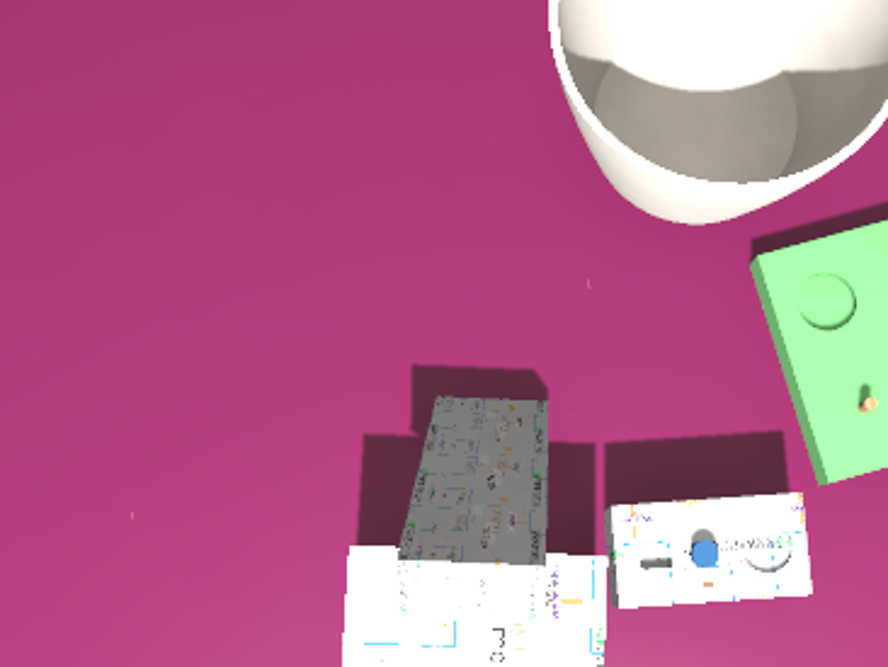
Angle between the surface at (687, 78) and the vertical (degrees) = 90
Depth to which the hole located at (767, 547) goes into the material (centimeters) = 0.5
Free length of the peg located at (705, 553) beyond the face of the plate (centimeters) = 1.0
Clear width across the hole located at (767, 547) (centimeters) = 2.5
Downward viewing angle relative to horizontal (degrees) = 78
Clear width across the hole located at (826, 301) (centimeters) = 3.2
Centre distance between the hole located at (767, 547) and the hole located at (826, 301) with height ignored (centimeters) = 14.0
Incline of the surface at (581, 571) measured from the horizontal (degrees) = 0
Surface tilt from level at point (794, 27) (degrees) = 78
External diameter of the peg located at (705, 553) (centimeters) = 1.3
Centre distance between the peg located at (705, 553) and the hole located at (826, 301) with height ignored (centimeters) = 15.6
